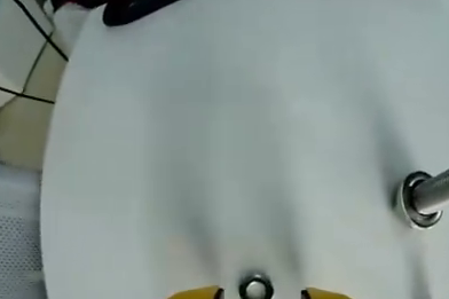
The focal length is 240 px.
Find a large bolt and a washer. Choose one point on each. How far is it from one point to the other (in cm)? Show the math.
Large bolt: pixel (443, 190), depth ≈ 9.2 cm
Washer: pixel (255, 291), depth ≈ 12.6 cm
Gap in the image plane ≈ 10.8 cm
Depth gap = 12.6 - 9.2 = 3.4 cm
Total distance = sqrt(gap in the image plane^2 + depth gap^2) = sqrt(10.8^2 + 3.4^2) = 11.3 cm
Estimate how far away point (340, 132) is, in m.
0.151
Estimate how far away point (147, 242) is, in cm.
13.5
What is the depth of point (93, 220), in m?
0.139
